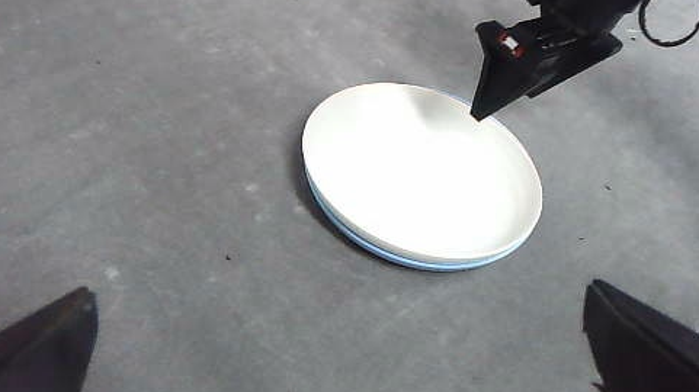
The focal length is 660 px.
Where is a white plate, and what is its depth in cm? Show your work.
Position in the image: (435, 188)
Edges: (308, 122), (529, 232)
Apparent size = √((529 - 308)² + (232 - 122)²) = 247 px
Actual size ≈ 19.8 cm
Distance from the camera = focal length · actual size / apparent size = 660 · 19.8 / 247 = 52.9 cm
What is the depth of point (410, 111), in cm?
60.6
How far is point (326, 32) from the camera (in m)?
0.689
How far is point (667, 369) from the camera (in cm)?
9.4
